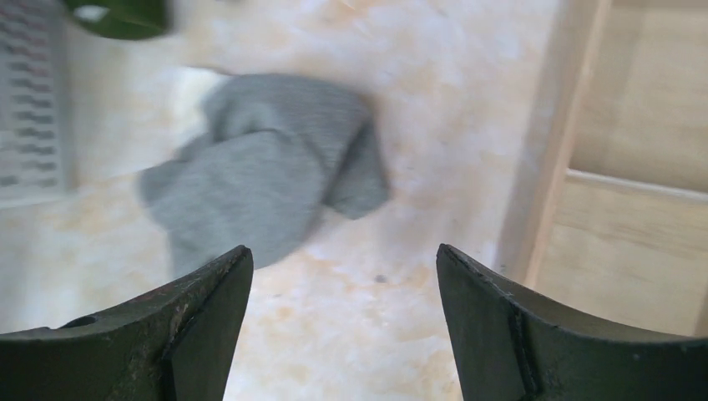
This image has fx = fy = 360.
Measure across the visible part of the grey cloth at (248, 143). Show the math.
True size: about 13.5 cm
Endpoints: (220, 87), (299, 244)
Size in the image = sqrt((299 - 220)^2 + (244 - 87)^2) = 176 px
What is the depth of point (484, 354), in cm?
9.7
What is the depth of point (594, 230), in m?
0.223
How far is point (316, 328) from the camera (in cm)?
28.2
